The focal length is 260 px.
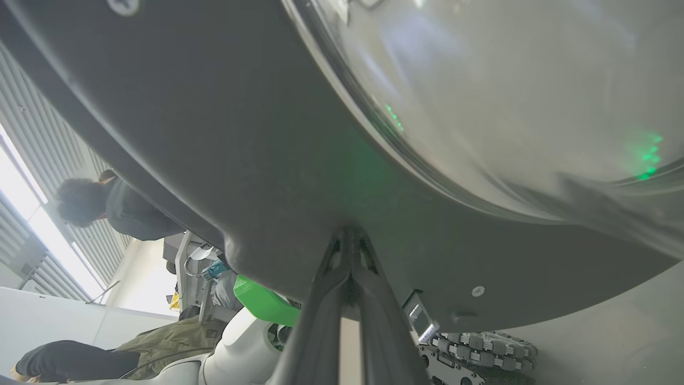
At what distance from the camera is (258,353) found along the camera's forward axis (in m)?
0.303

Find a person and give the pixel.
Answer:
(107, 209)
